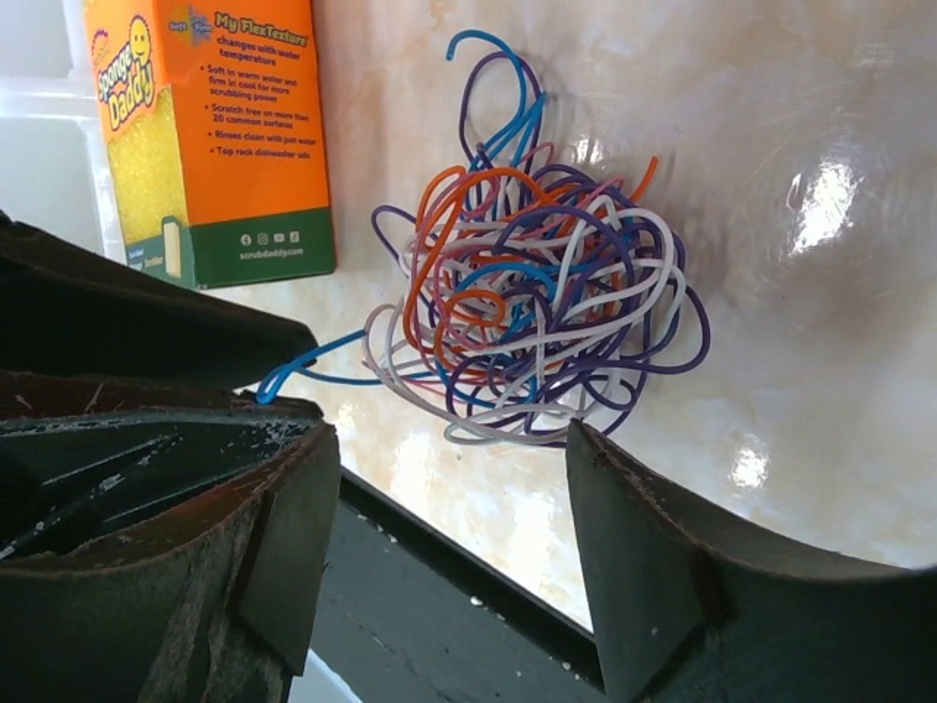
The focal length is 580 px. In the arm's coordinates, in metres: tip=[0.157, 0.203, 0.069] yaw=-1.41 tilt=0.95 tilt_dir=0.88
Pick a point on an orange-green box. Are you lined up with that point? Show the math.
Orange-green box: pixel (207, 84)
Spot straight below the gripper: (525, 408)
Gap right in the image ≈ -0.125 m
Gap up in the image ≈ 0.103 m
Image right, in the arm's axes = (cos(yaw), sin(yaw)) = (cos(-1.41), sin(-1.41)) = (0.160, -0.987)
Image up, in the arm's axes = (-sin(yaw), cos(yaw)) = (0.987, 0.160)
Move = gap right · image right + gap up · image up = -0.125 · (0.160, -0.987) + 0.103 · (0.987, 0.160) = (0.082, 0.140) m
New position = tip + move = (0.157, 0.203) + (0.082, 0.140) = (0.239, 0.343) m
Length of the move = √(0.082² + 0.140²) = 0.162 m
Lined up (within 0.02 m)? 0.162 ≥ 0.02, so no
